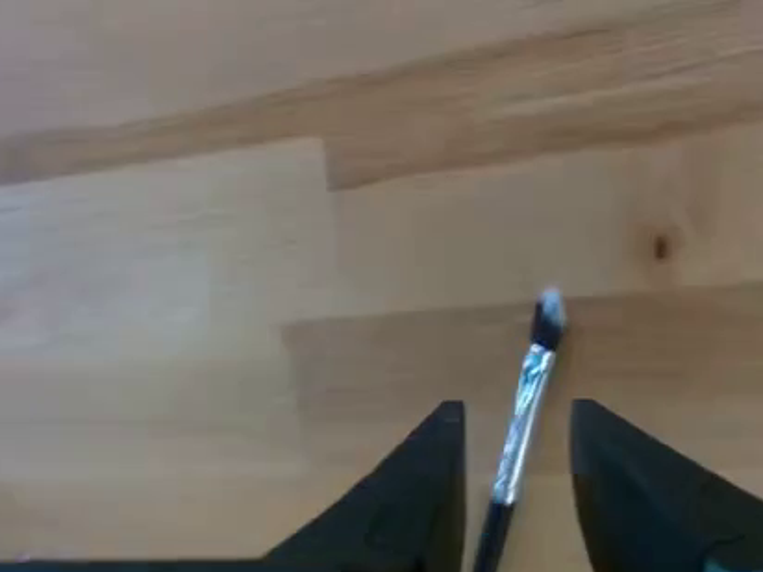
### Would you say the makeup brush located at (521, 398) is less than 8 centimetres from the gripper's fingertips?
Yes.

